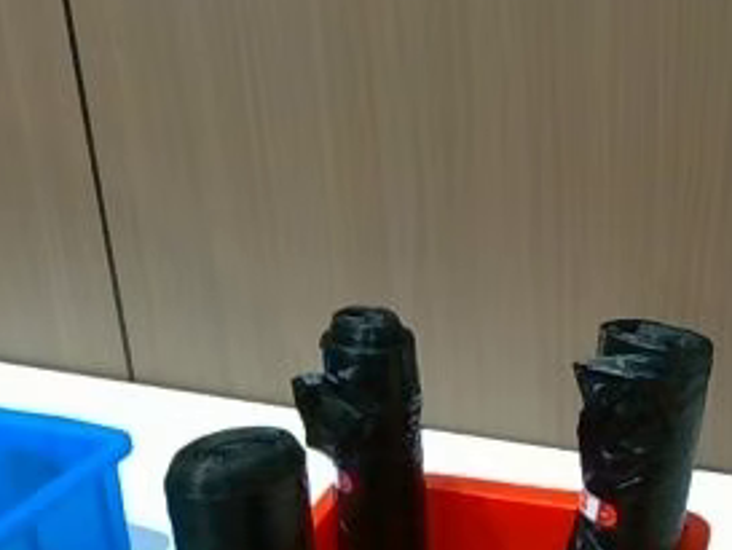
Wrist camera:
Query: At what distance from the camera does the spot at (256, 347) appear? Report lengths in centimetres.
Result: Around 73.9 cm.
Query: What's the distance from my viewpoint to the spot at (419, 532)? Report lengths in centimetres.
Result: The camera is 46.8 cm from the spot at (419, 532).
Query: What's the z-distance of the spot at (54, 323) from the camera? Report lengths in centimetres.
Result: Looks like 81.4 cm.
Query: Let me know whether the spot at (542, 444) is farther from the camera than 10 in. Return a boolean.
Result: true
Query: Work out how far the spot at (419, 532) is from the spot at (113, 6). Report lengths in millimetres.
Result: I get 404 mm.
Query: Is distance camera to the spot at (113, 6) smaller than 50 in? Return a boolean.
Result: true
